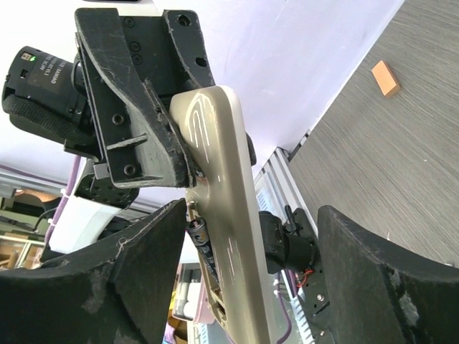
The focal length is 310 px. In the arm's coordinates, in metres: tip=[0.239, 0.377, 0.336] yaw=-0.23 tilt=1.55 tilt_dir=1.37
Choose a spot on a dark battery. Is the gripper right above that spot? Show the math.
Dark battery: at (197, 231)
Where the gripper would land: (250, 208)
Gap right in the image ≈ -0.011 m
Gap up in the image ≈ -0.014 m
Image right, in the arm's axes = (cos(yaw), sin(yaw)) = (cos(-0.23), sin(-0.23)) = (0.974, -0.228)
Image up, in the arm's axes = (-sin(yaw), cos(yaw)) = (0.228, 0.974)
Move = gap right · image right + gap up · image up = -0.011 · (0.974, -0.228) + (-0.014) · (0.228, 0.974) = (-0.014, -0.011) m
Goal = tip + move = (0.239, 0.377) + (-0.014, -0.011) = (0.225, 0.366) m
Length of the move = √((-0.014)² + (-0.011)²) = 0.018 m
Lined up (within 0.02 m)? 0.018 < 0.02, so yes
